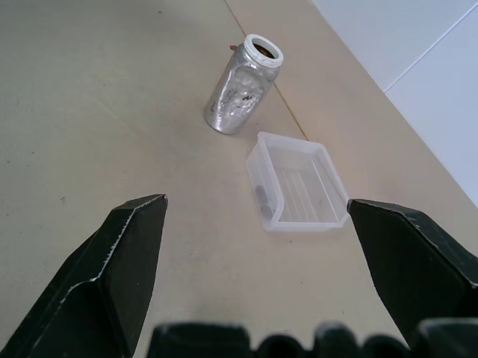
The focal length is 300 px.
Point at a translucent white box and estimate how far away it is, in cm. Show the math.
Pixel: (299, 190)
Edges: (251, 181), (340, 181)
Span in the image = 340 - 251 = 89 px
Physical span ~ 10.2 cm
Depth = focal length * physical span / span in the image = 300 * 10.2 / 89 = 34.4 cm
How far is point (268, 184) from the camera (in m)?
0.294
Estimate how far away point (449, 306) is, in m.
0.061
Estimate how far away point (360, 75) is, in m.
0.722
